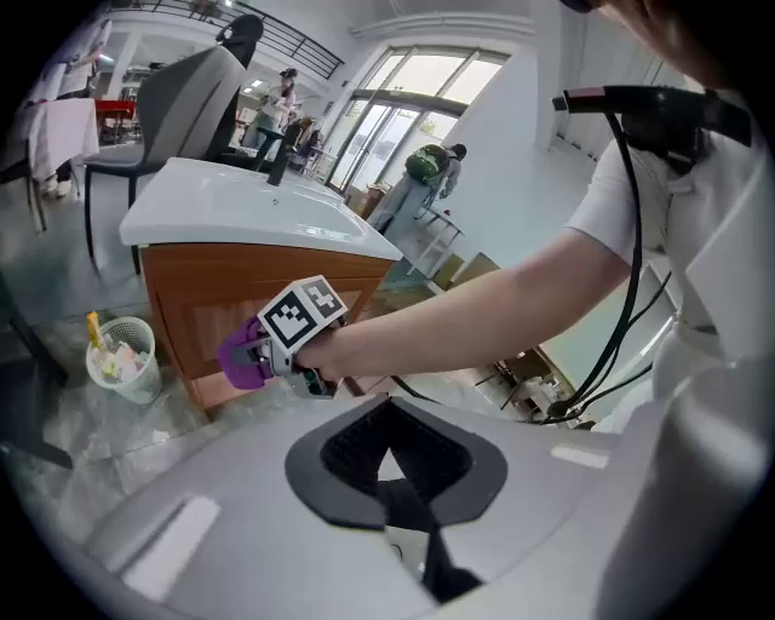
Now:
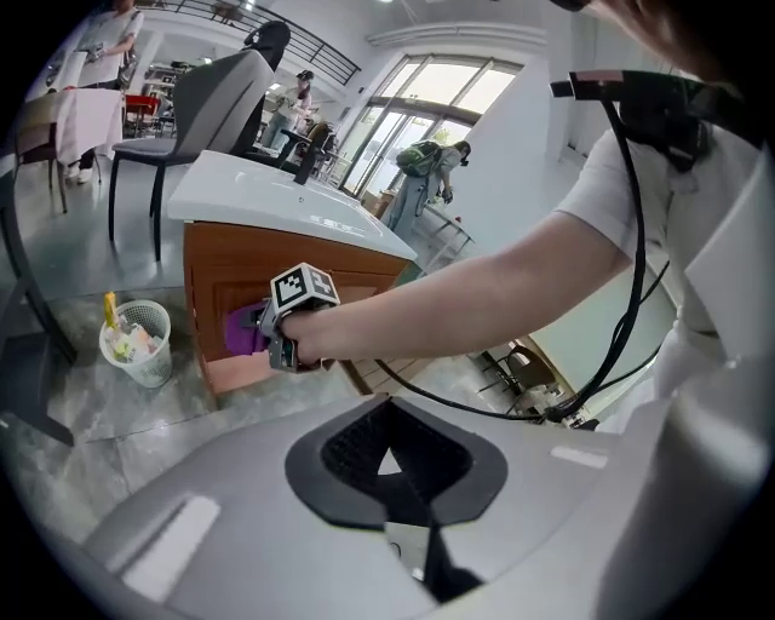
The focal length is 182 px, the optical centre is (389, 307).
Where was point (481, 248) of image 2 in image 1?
[470, 241]
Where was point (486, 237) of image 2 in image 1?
[476, 231]
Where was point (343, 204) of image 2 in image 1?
[325, 204]
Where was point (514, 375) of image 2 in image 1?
[509, 368]
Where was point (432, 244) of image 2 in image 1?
[422, 237]
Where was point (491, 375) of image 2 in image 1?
[486, 370]
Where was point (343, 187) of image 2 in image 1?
[329, 182]
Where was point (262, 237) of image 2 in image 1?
[229, 252]
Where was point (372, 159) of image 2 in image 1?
[357, 153]
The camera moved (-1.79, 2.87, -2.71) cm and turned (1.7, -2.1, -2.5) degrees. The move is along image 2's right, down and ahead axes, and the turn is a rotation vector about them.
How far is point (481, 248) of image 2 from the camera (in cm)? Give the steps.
In image 1: (470, 241)
Lens distortion: too large to triangulate
Estimated depth ≈ 236.3 cm
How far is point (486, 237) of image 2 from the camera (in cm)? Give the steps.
In image 1: (476, 231)
Lens distortion: too large to triangulate
Estimated depth ≈ 230.3 cm
